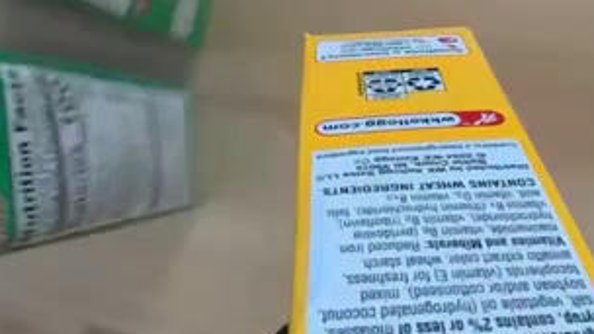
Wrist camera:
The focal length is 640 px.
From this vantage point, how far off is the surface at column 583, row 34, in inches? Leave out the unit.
8.0

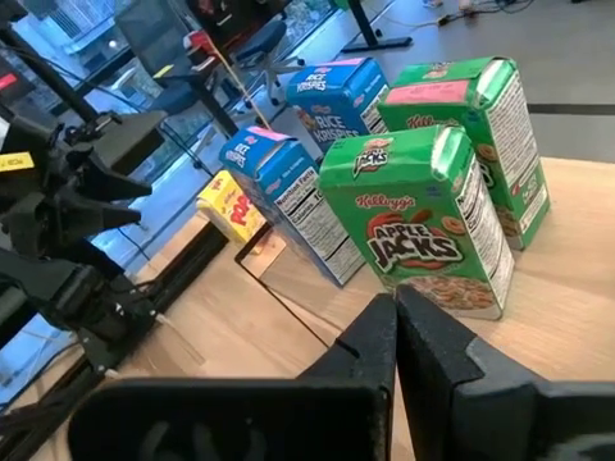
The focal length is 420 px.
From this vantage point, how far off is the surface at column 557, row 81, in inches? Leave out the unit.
73.5

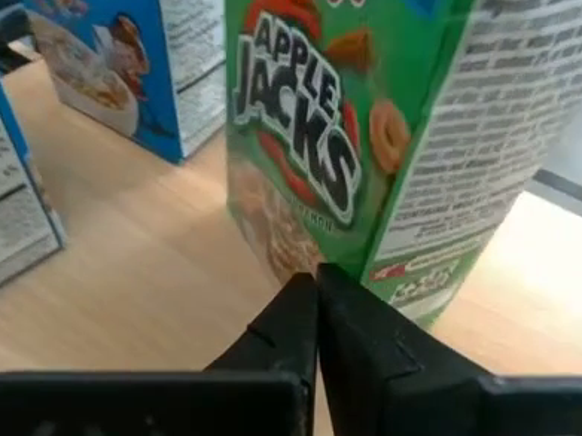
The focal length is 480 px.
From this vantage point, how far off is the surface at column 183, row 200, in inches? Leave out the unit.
7.0

